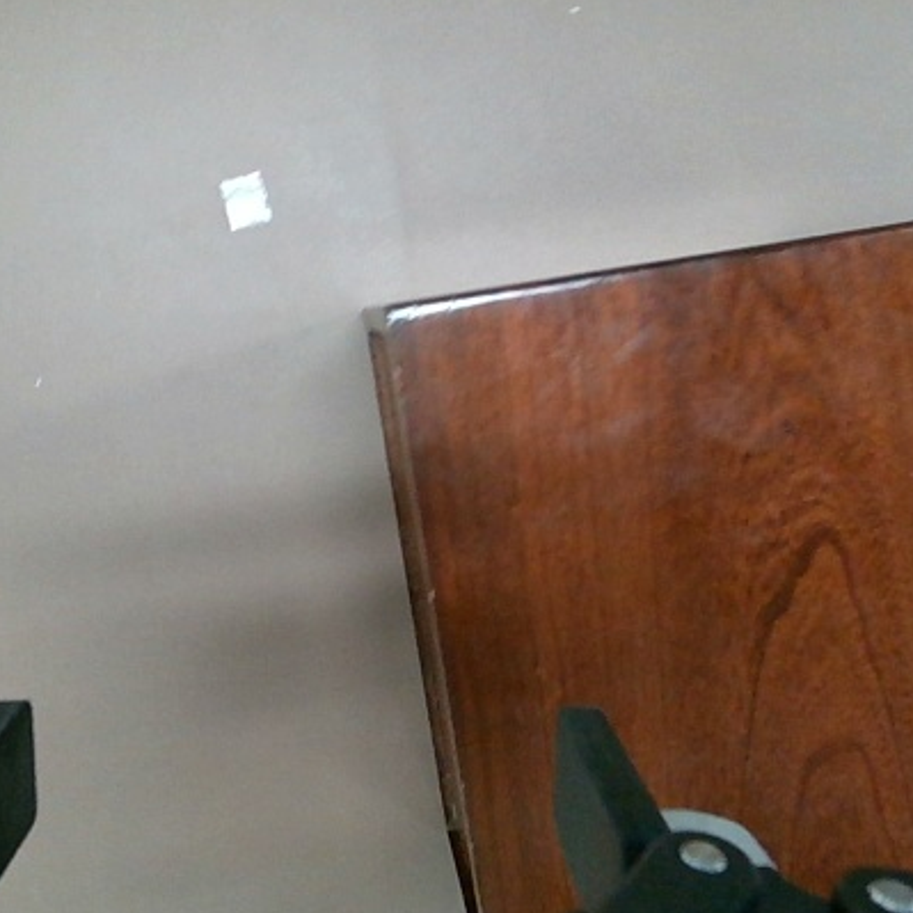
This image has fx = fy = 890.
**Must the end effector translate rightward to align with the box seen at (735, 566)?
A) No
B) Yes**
B)

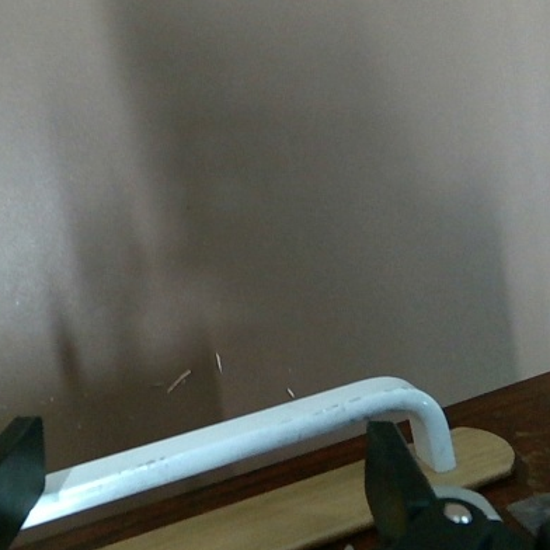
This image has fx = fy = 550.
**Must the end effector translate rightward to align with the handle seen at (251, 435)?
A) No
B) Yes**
B)

